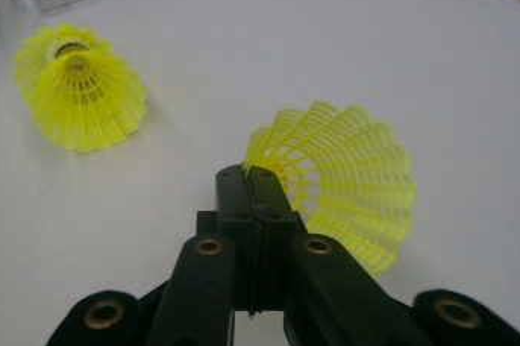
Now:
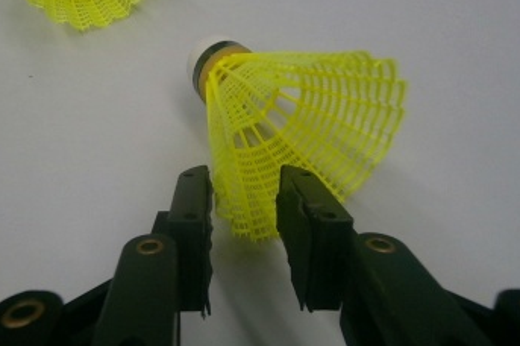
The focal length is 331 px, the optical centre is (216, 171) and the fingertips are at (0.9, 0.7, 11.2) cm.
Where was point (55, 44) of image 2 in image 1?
[64, 163]
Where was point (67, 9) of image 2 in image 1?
[76, 135]
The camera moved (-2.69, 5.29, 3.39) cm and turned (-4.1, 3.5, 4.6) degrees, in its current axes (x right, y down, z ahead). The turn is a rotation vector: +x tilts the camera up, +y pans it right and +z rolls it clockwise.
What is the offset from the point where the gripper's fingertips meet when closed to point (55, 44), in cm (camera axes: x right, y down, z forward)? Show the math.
In image 1: (64, 163)
Lens distortion: small
With the camera's turn undone = (64, 163) rotated by (4.1, -3.5, -4.6) degrees = (37, 152)
Disparity in y = 152 - 44 = 108 px
Pixels from centre = 152 - 171 = -19 px
Depth = (focal length × move down - pixels from centre × move ahead) / disparity = (331 × 5.29 - (-19) × 3.39) / 108 = (1750.99 - (-64.41)) / 108 = 1815.4 / 108 = 16.8 cm
Right of the camera = (x - centre x) × depth / focal length = (55 - 216) × 16.8 / 331 = -8.2 cm
Down from the camera = (y - centre y) × depth / focal length = (44 - 171) × 16.8 / 331 = -6.4 cm
Offset = (right, down, depth) - fingertips = (-8.2, -6.4, 16.8) - (0.9, 0.7, 11.2) = (-9.1, -7.1, 5.6) cm
Between the fingers? no
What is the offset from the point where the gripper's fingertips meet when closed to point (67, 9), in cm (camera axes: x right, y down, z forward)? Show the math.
In image 1: (76, 135)
Lens distortion: small
With the camera's turn undone = (76, 135) rotated by (4.1, -3.5, -4.6) degrees = (47, 122)
Disparity in y = 122 - 9 = 113 px
Pixels from centre = 122 - 171 = -49 px
Depth = (focal length × move down - pixels from centre × move ahead) / disparity = (331 × 5.29 - (-49) × 3.39) / 113 = (1750.99 - (-166.11)) / 113 = 1917.1 / 113 = 17.0 cm
Right of the camera = (x - centre x) × depth / focal length = (67 - 216) × 17.0 / 331 = -7.7 cm
Down from the camera = (y - centre y) × depth / focal length = (9 - 171) × 17.0 / 331 = -8.3 cm
Offset = (right, down, depth) - fingertips = (-7.7, -8.3, 17.0) - (0.9, 0.7, 11.2) = (-8.6, -9.0, 5.8) cm
Between the fingers? no
